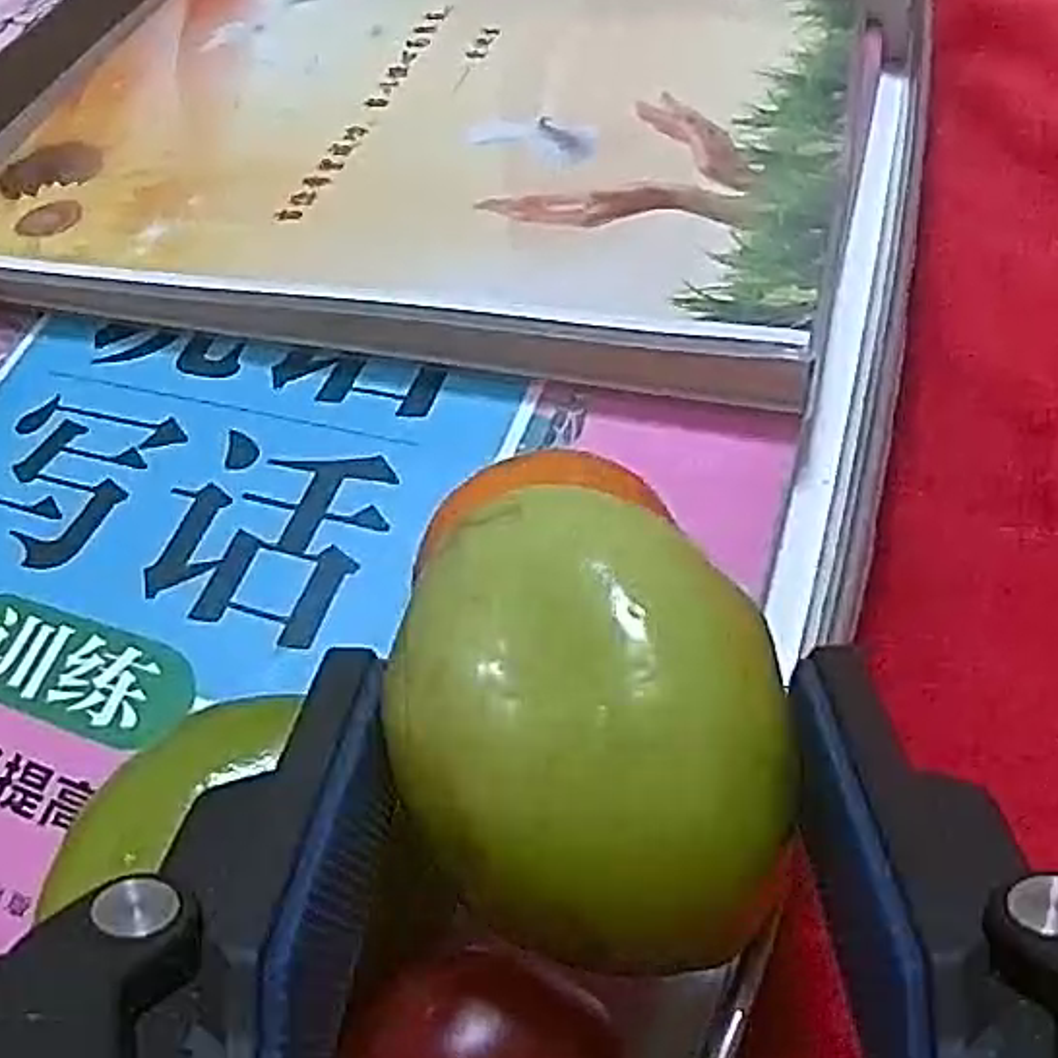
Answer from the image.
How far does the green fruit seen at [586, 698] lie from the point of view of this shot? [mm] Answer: 97 millimeters
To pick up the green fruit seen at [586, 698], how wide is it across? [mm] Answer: 36 millimeters
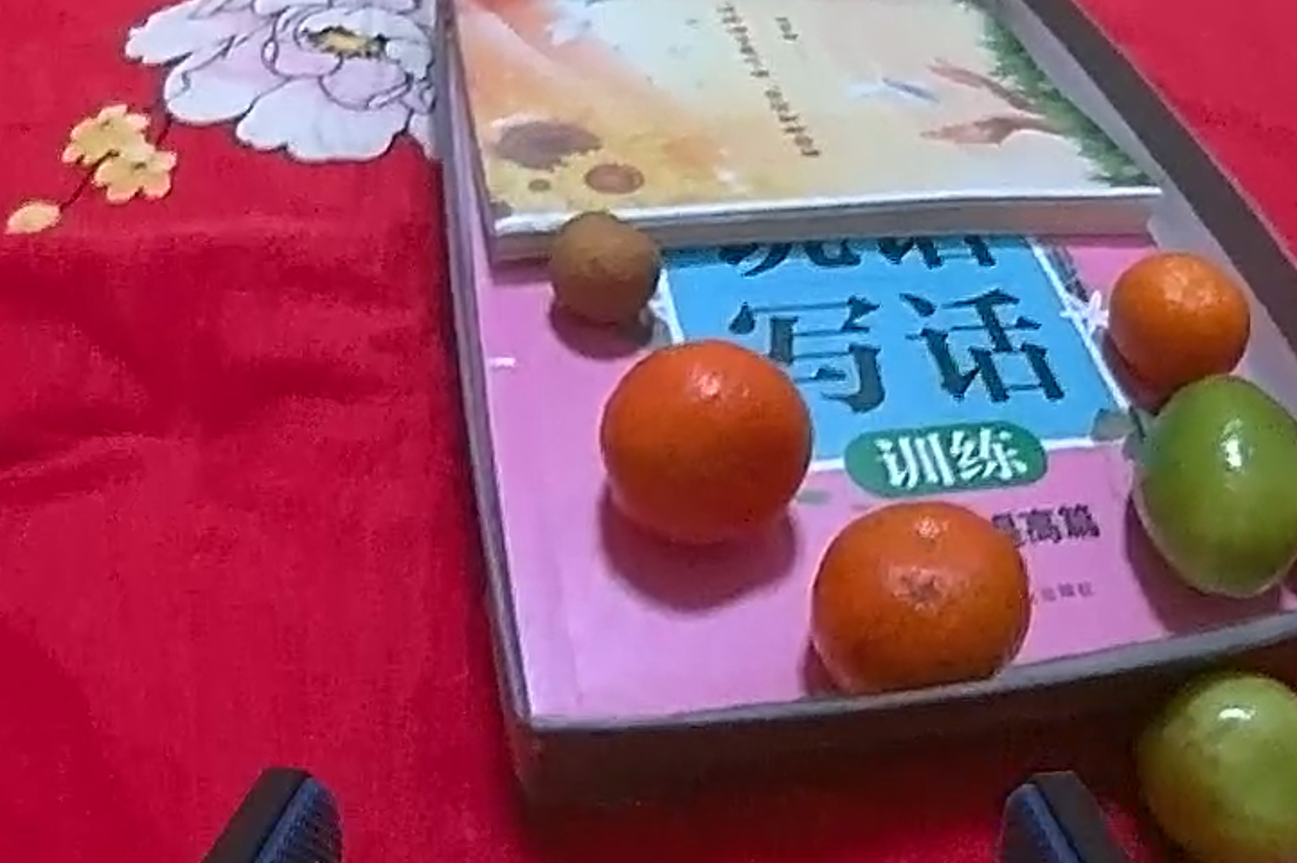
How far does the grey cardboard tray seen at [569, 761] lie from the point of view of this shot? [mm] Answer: 180 millimeters
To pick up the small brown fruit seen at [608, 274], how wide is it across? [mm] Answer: 26 millimeters
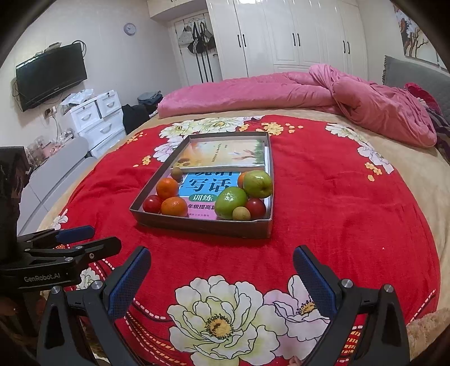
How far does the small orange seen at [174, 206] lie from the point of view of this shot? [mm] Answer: 243 millimeters
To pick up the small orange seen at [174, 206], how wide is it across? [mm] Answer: 40 millimeters
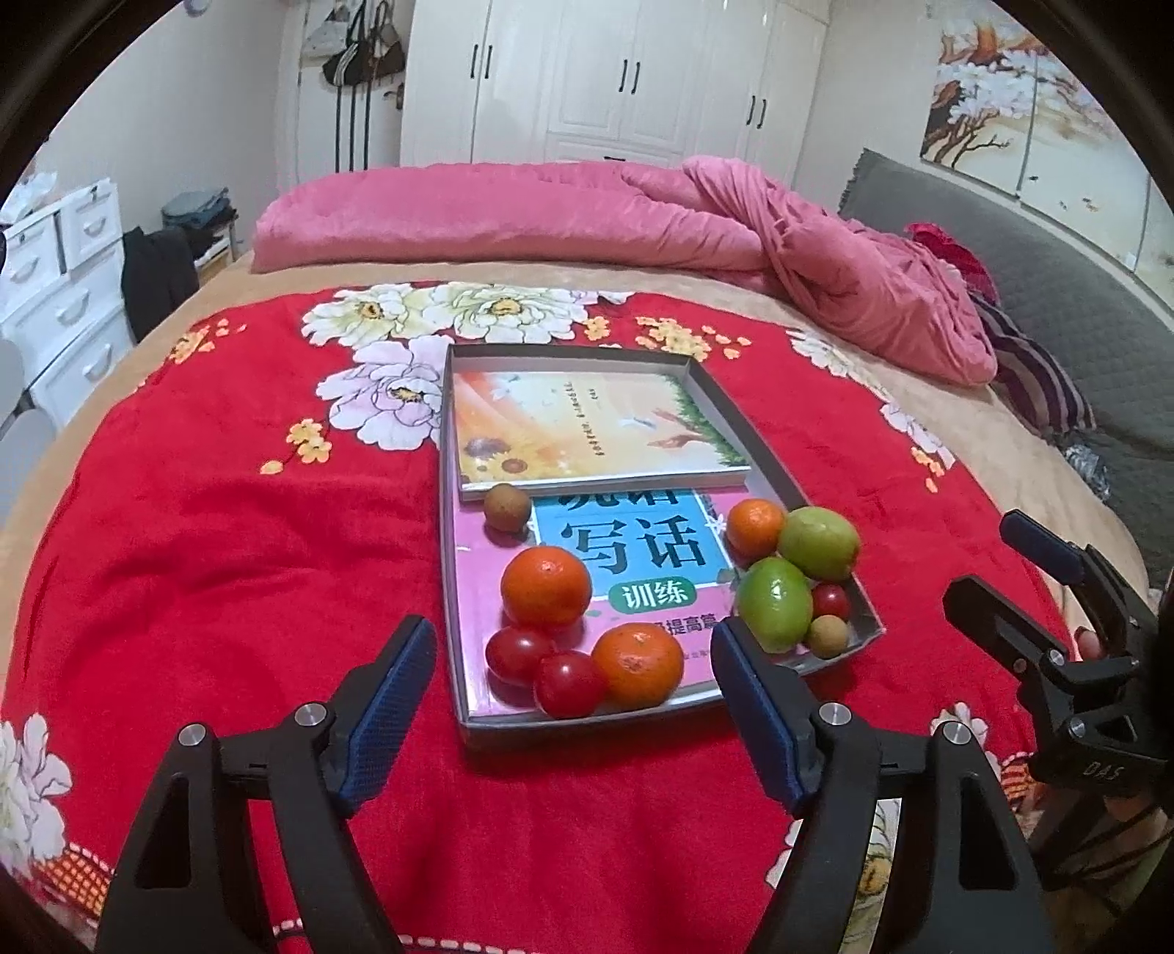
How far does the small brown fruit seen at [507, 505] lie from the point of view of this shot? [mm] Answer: 241 millimeters
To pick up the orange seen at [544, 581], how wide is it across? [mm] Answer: 40 millimeters
